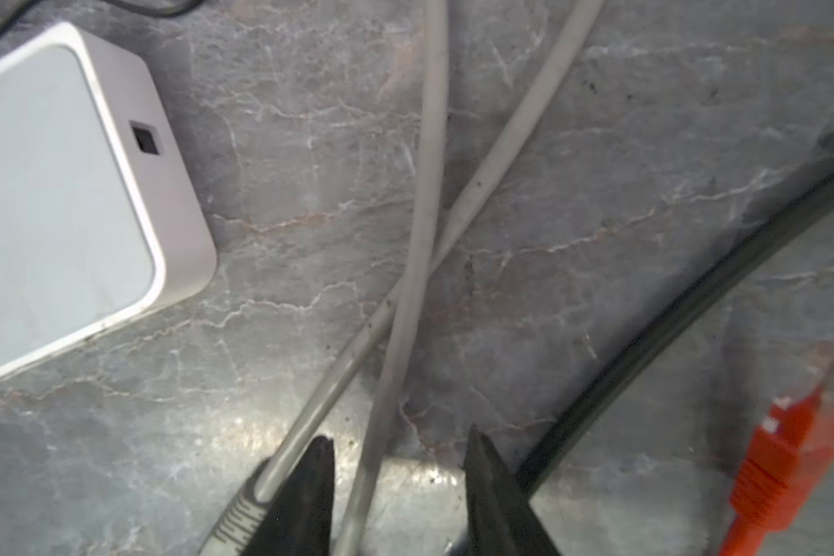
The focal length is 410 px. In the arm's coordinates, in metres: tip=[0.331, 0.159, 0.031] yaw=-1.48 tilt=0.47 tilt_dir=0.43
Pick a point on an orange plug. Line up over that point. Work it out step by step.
Orange plug: pixel (791, 453)
Spot straight below the gripper: (406, 418)
Gap right in the image ≈ 0.084 m
Gap up in the image ≈ 0.005 m, after correcting for the viewing angle (in raw pixels, the point is below the landing spot)
Image right, in the arm's axes = (cos(yaw), sin(yaw)) = (cos(-1.48), sin(-1.48)) = (0.091, -0.996)
Image up, in the arm's axes = (-sin(yaw), cos(yaw)) = (0.996, 0.091)
Move = gap right · image right + gap up · image up = 0.084 · (0.091, -0.996) + 0.005 · (0.996, 0.091) = (0.013, -0.083) m
New position = tip + move = (0.331, 0.159) + (0.013, -0.083) = (0.344, 0.076) m
Distance to move = √(0.013² + (-0.083)²) = 0.084 m
Lined up before the move (within 0.02 m)? 0.084 ≥ 0.02, so no
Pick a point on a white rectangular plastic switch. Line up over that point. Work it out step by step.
White rectangular plastic switch: pixel (10, 222)
Spot straight below the gripper: (406, 418)
Gap right in the image ≈ -0.100 m
Gap up in the image ≈ 0.051 m
Image right, in the arm's axes = (cos(yaw), sin(yaw)) = (cos(-1.48), sin(-1.48)) = (0.091, -0.996)
Image up, in the arm's axes = (-sin(yaw), cos(yaw)) = (0.996, 0.091)
Move = gap right · image right + gap up · image up = -0.100 · (0.091, -0.996) + 0.051 · (0.996, 0.091) = (0.042, 0.104) m
New position = tip + move = (0.331, 0.159) + (0.042, 0.104) = (0.373, 0.263) m
Distance to move = √(0.042² + 0.104²) = 0.112 m
Lined up before the move (within 0.02 m)? 0.112 ≥ 0.02, so no
